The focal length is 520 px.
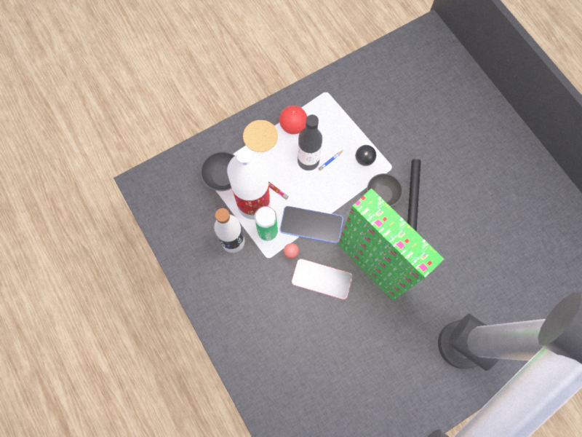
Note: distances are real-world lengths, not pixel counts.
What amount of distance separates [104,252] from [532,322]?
1.708 meters

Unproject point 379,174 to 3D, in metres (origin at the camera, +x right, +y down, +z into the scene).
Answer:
(0.232, -0.115, 1.354)

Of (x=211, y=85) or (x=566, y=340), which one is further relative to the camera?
(x=211, y=85)

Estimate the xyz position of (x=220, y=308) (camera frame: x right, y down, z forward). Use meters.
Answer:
(-0.175, 0.223, 1.285)

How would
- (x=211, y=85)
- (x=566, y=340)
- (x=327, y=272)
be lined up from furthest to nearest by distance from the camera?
1. (x=211, y=85)
2. (x=327, y=272)
3. (x=566, y=340)

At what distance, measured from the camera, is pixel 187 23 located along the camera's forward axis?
7.921 ft

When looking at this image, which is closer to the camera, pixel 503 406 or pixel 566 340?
pixel 566 340

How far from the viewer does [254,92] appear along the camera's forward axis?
90.96 inches

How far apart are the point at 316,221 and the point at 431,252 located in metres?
0.402

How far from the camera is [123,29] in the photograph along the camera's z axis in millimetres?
2403

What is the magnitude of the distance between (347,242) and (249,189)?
28.1 cm

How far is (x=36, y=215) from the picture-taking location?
2.139 meters

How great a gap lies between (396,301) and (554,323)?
1.984 feet

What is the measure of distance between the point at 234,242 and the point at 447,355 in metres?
0.569

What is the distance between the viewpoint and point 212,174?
138.1 cm

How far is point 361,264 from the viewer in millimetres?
1278

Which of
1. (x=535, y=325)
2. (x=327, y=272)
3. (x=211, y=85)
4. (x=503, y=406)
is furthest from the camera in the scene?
(x=211, y=85)

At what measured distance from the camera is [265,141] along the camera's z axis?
1.410 m

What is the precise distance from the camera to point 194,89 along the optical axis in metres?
2.313

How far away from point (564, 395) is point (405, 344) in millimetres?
592

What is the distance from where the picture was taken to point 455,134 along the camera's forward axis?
1.426 metres

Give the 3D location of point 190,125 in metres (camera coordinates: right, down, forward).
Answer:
(-0.441, -0.406, 2.262)
